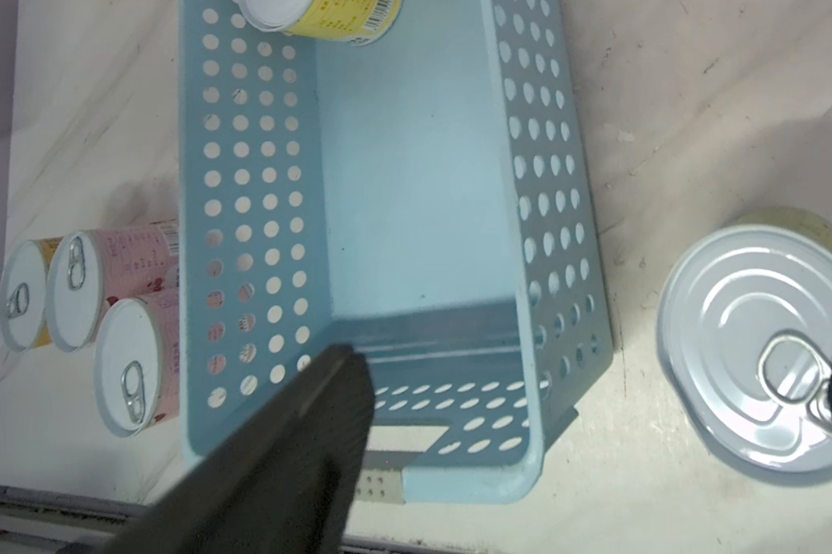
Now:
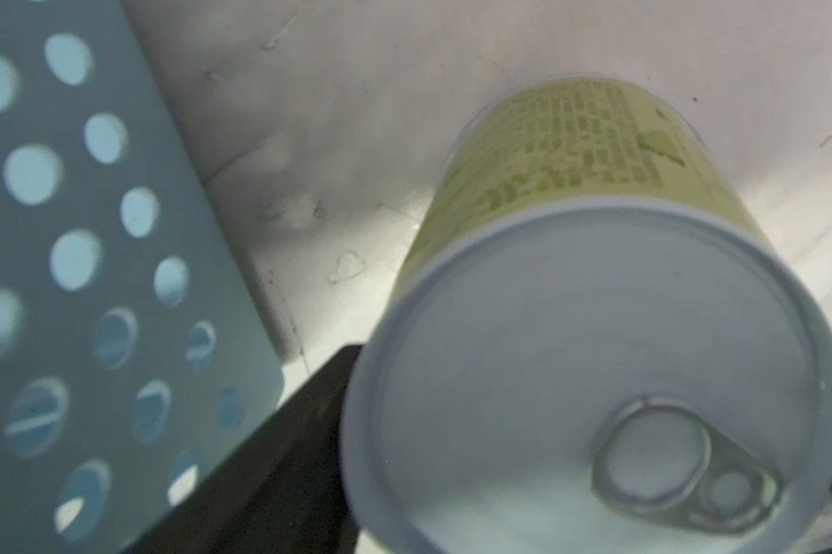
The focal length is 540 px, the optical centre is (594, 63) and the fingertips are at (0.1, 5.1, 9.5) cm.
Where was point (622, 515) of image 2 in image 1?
[773, 402]
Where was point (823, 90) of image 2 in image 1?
out of view
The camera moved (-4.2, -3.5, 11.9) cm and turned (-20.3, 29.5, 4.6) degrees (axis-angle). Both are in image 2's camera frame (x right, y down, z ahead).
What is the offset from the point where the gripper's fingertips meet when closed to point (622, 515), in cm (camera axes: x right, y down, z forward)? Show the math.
In image 1: (773, 402)
Lens distortion: small
Corrected for the turn = (773, 402) rotated by (20.3, -29.5, -4.6) degrees = (496, 164)
Parallax in y = 164 − 515 = -351 px
Pixels from centre = 164 − 63 = 101 px
Depth = (focal length × move down − pixels from centre × move ahead) / parallax = (540 × (-3.5) − 101 × 11.9) / (-351) = (-1890 − 1201.9) / (-351) = -3091.9 / (-351) = 8.8 cm
Right of the camera ≈ 0.5 cm
Down from the camera ≈ 6.9 cm
From the fingertips = (right, down, depth) − fingertips = (0.5, 6.9, 8.8) − (0.1, 5.1, 9.5) = (0.4, 1.8, -0.7) cm
Between the fingers? maybe
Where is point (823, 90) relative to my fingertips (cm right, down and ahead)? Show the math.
In image 1: out of view, so can't triangulate
Depth by eye ≈ 13.8 cm
Right of the camera = (x − centre x) × depth / focal length = (823 − 594) × 13.8 / 540 = 5.9 cm
Down from the camera = (y − centre y) × depth / focal length = (90 − 63) × 13.8 / 540 = 0.7 cm
From the fingertips = (right, down, depth) − fingertips = (5.9, 0.7, 13.8) − (0.1, 5.1, 9.5) = (5.8, -4.4, 4.3) cm
Between the fingers? no
